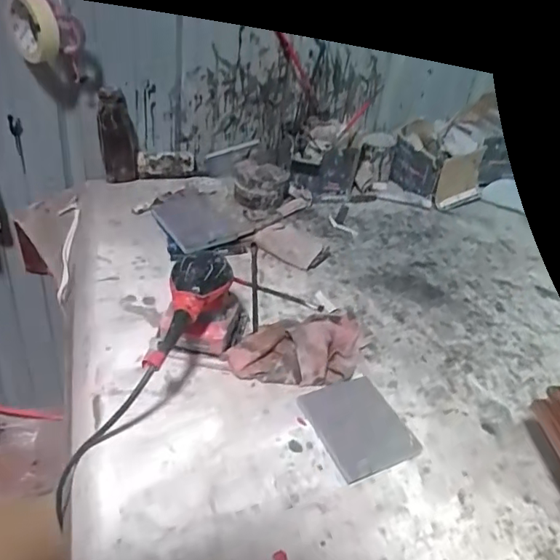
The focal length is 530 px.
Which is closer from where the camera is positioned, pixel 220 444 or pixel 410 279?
pixel 220 444

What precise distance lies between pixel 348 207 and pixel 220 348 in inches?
20.25

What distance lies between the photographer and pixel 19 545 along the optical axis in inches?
46.80

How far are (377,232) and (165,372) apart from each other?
20.90 inches

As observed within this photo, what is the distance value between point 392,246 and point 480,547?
55.7cm

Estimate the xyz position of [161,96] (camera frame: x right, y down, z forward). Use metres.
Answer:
(-0.258, -0.399, 1.159)

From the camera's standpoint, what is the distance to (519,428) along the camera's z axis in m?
0.672

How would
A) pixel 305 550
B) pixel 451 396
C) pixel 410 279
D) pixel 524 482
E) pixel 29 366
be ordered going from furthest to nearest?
pixel 29 366, pixel 410 279, pixel 451 396, pixel 524 482, pixel 305 550

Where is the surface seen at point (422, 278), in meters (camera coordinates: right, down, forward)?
(0.241, -0.002, 0.904)

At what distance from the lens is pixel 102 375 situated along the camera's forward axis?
0.667m

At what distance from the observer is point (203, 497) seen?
546 mm

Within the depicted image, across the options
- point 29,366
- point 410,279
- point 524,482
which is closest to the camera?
point 524,482

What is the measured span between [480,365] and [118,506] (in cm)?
50.4

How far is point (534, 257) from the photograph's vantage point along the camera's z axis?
99.5 cm

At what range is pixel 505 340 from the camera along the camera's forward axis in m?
0.792

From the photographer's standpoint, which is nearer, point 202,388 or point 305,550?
point 305,550

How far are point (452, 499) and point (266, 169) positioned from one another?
2.257 ft

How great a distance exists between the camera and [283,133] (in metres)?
1.250

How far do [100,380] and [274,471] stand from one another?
24.5 cm

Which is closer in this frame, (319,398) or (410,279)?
(319,398)

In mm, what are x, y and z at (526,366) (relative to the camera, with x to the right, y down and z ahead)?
(350, 122, 756)

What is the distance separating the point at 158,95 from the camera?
1.137m

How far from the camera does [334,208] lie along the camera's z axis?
3.560 ft
